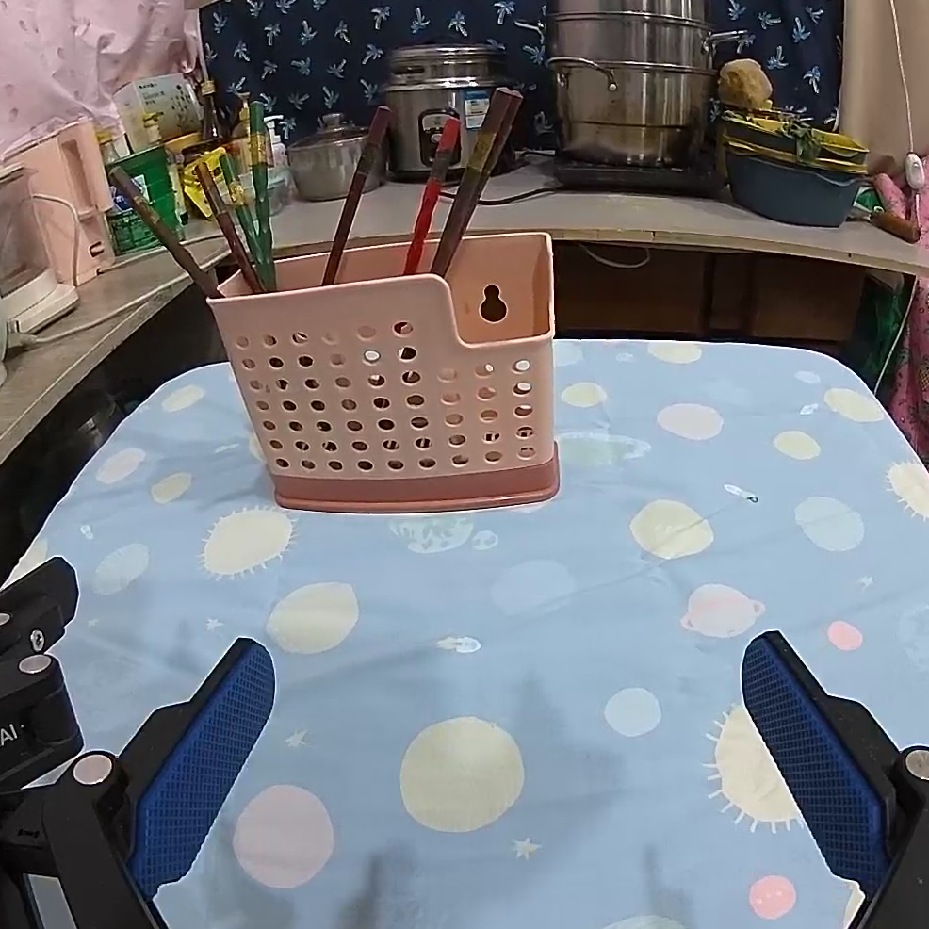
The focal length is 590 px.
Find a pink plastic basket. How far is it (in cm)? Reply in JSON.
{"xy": [393, 391], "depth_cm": 30.3}
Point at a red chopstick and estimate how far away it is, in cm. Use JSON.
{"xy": [450, 127], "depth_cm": 28.2}
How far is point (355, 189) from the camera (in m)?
0.273
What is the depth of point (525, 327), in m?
0.341
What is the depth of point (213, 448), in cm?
41.8
